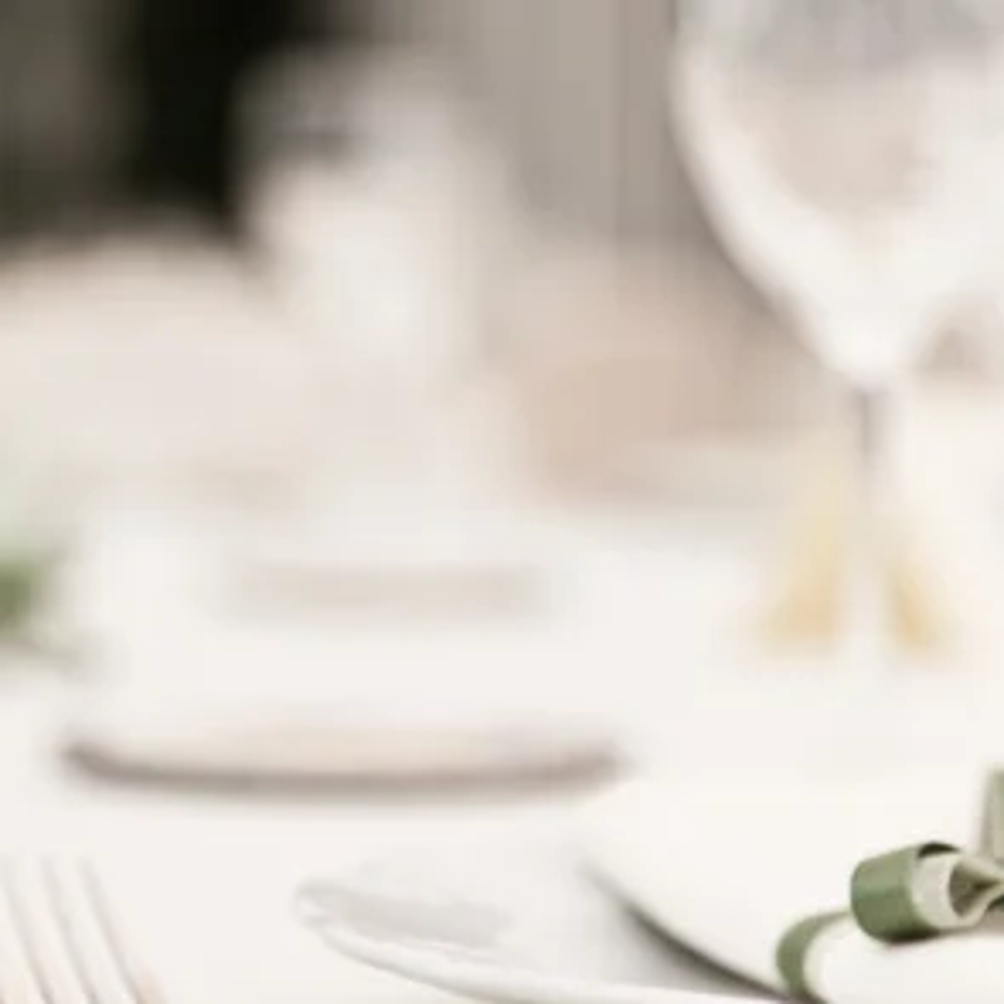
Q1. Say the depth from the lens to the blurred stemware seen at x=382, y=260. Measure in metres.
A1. It's about 2.208 metres away.

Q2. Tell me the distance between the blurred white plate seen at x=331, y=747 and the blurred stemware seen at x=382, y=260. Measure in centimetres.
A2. Around 75.2 centimetres, point to point.

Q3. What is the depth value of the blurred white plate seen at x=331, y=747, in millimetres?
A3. Its depth is about 1481 millimetres.

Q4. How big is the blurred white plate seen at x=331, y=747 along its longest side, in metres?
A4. Roughly 0.150 metres at its longest.

